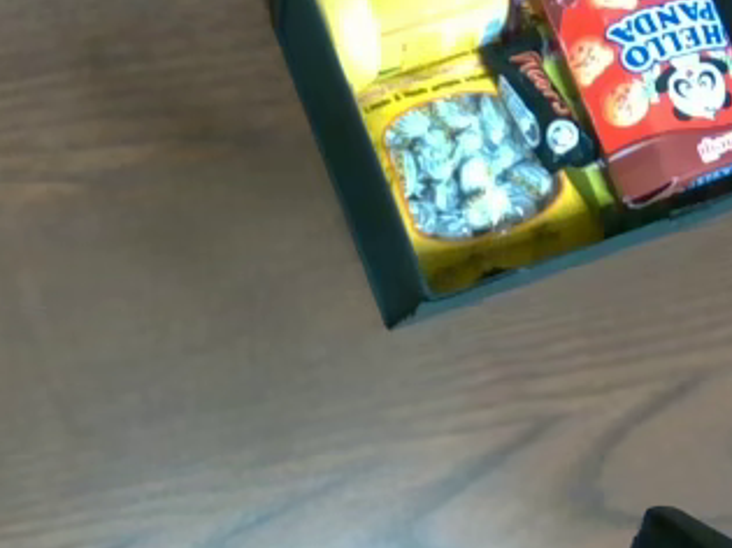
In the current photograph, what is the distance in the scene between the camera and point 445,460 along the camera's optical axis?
0.391 meters

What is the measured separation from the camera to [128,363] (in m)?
0.376

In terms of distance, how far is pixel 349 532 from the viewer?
37.7 centimetres

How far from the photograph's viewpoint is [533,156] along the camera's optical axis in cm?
38.8

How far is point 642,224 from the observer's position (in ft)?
1.244

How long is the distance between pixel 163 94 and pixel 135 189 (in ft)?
0.185

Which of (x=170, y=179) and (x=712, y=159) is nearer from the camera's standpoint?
(x=712, y=159)

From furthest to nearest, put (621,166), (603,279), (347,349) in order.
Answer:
(603,279) > (347,349) > (621,166)

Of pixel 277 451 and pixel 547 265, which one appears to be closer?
pixel 547 265

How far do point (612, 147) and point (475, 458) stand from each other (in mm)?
166

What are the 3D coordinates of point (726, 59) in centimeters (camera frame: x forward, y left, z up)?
(36.6, -16.3, 9.8)

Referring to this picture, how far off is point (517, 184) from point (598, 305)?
0.085m

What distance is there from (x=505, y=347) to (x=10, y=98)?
299 mm

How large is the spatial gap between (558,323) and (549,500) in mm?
91

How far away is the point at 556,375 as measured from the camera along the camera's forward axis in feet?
1.340

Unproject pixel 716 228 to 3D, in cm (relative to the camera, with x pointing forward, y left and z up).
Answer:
(43.8, -19.0, 2.5)

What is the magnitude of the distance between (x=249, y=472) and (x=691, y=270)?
0.854 ft

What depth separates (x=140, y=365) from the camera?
37.7 centimetres

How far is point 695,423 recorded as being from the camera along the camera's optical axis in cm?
41.5

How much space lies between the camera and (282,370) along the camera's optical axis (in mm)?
387

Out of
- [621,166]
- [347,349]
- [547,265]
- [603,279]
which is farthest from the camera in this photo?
[603,279]

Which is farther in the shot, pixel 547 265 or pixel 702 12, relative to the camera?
pixel 702 12

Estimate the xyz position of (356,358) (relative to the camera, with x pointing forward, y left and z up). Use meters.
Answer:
(0.394, 0.006, -0.044)
